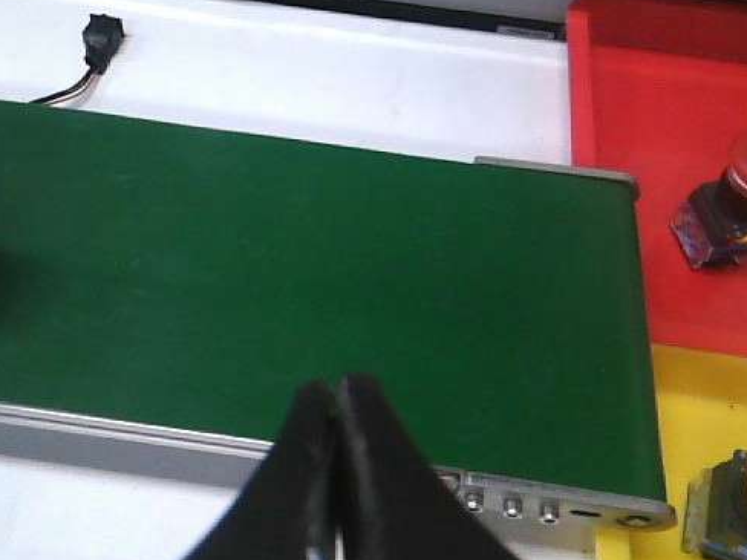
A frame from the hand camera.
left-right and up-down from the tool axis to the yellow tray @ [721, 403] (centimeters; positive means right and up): [18.4, -13.1]
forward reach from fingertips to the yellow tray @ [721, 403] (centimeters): 20.7
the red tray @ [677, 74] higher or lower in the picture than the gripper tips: higher
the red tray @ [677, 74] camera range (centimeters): 48.5
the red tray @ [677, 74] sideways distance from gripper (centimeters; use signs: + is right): 22.2
